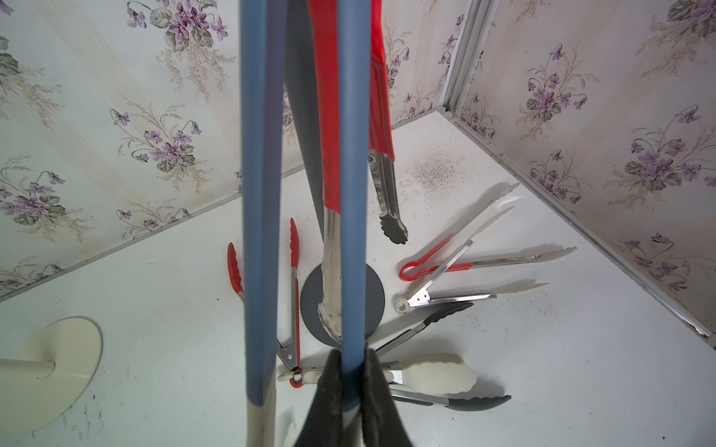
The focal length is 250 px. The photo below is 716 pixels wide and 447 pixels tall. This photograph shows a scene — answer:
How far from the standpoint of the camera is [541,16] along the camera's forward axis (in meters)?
0.469

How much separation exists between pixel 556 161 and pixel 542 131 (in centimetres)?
6.8

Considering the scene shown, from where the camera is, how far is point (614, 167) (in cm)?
46.4

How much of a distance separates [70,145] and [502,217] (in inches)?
28.30

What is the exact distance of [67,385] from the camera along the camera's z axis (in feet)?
1.182

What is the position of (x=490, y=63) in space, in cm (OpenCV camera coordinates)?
(32.0, -34.2, 58.6)

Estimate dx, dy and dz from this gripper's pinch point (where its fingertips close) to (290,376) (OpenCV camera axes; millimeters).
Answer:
(-90, 157, 259)

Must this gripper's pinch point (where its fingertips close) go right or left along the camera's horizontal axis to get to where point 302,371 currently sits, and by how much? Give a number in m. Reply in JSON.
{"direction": "left", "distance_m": 0.074}

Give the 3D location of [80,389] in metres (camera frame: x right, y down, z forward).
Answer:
(-0.390, 0.227, 0.357)

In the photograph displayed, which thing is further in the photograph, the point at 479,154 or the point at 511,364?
the point at 479,154

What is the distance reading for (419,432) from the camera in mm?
329

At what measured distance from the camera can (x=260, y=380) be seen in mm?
79

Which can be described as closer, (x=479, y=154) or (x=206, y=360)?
(x=206, y=360)

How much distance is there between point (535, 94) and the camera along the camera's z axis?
0.530m

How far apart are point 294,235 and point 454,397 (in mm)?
336

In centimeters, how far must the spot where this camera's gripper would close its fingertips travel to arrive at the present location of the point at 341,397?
2.1

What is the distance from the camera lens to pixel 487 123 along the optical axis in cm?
65.6

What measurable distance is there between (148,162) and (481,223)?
2.007ft

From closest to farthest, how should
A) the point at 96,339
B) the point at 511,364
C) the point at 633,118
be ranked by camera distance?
1. the point at 511,364
2. the point at 96,339
3. the point at 633,118

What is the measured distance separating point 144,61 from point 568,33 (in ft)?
2.253

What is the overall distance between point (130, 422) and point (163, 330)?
0.363ft

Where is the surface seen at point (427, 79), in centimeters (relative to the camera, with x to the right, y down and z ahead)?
(18.1, -32.5, 61.9)

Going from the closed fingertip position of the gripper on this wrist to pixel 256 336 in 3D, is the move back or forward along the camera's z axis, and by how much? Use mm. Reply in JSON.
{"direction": "back", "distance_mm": 17}

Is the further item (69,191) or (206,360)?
(69,191)

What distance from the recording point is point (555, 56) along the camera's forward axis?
1.556 feet

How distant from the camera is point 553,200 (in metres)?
0.539

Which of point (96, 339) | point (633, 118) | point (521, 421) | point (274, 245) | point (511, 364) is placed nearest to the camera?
point (274, 245)
